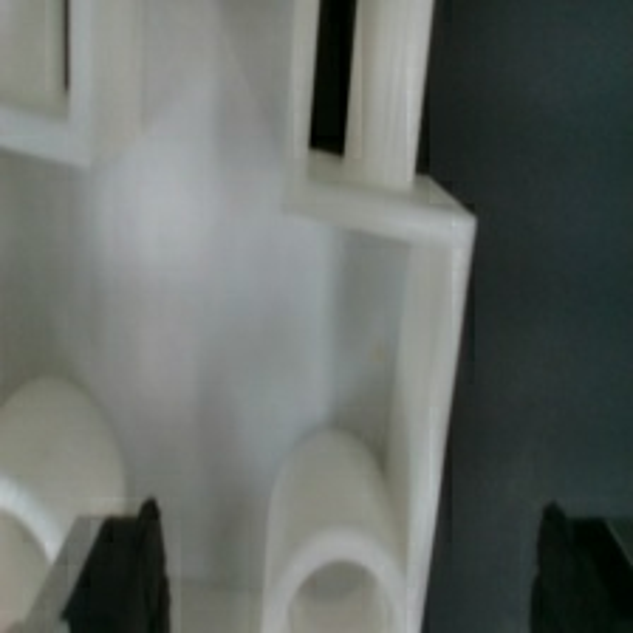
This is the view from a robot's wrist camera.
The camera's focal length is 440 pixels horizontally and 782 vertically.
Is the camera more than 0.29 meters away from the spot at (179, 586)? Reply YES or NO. NO
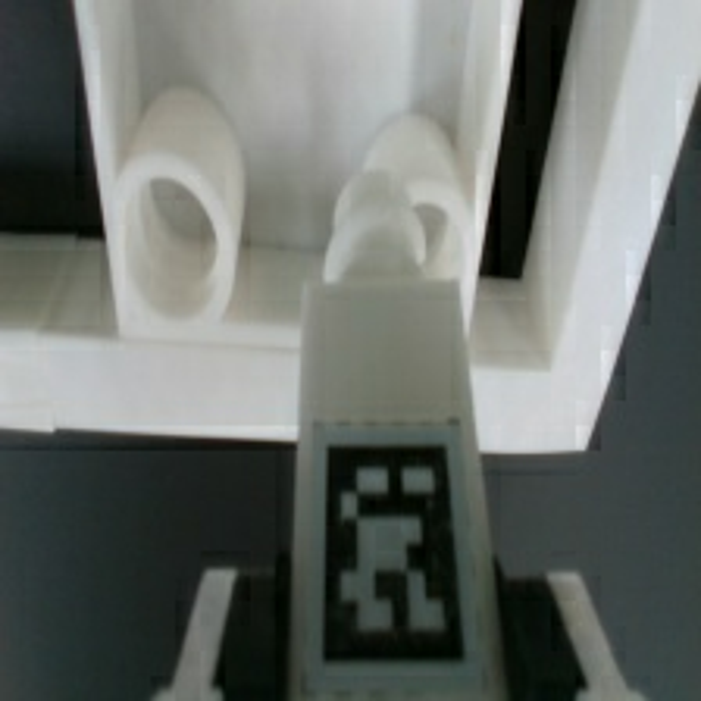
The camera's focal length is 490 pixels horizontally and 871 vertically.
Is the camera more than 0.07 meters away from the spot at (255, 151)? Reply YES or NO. YES
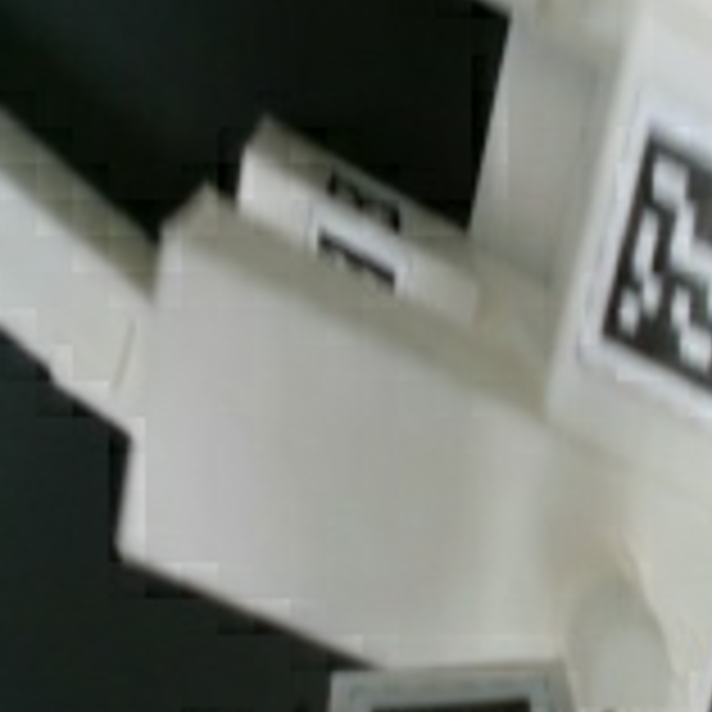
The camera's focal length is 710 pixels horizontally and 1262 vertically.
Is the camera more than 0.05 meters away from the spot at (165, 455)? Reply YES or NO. YES
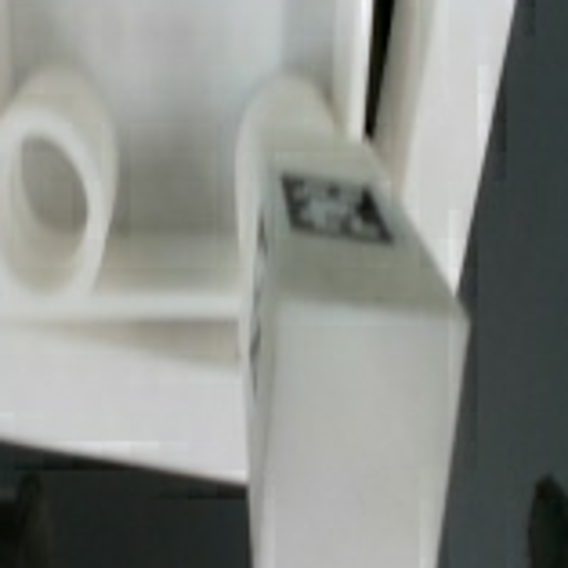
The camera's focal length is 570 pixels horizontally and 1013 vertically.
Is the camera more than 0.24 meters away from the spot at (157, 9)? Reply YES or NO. NO
